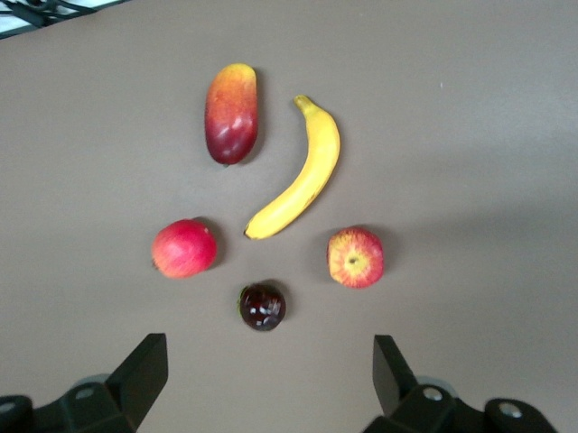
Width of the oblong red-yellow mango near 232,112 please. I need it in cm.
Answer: The oblong red-yellow mango near 232,112: about 6 cm.
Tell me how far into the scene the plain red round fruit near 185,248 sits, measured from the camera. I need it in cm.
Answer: Somewhere near 43 cm.
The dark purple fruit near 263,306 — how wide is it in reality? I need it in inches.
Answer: Just about 2 in.
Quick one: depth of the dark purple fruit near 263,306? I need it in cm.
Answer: About 44 cm.
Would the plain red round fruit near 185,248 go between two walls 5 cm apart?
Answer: No.
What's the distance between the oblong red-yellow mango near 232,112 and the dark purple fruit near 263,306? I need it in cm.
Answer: Looks like 24 cm.
